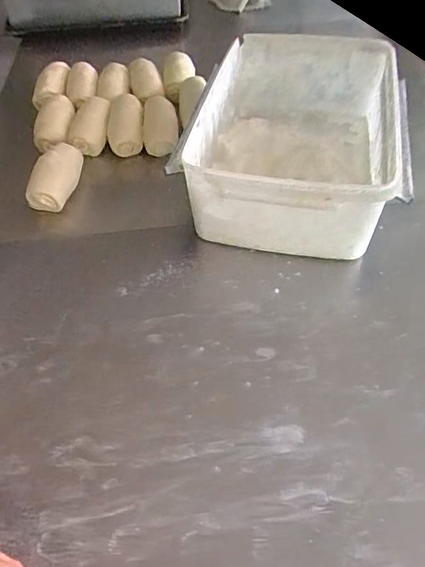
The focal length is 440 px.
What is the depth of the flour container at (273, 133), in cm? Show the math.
Edge pixels: (165, 167), (410, 168)
Real size ≈ 32.4 cm
Size in pixels = √((410 - 165)² + (168 - 167)²) = 245 px
Depth = focal length · real size / size in pixels = 440 · 32.4 / 245 = 58.2 cm
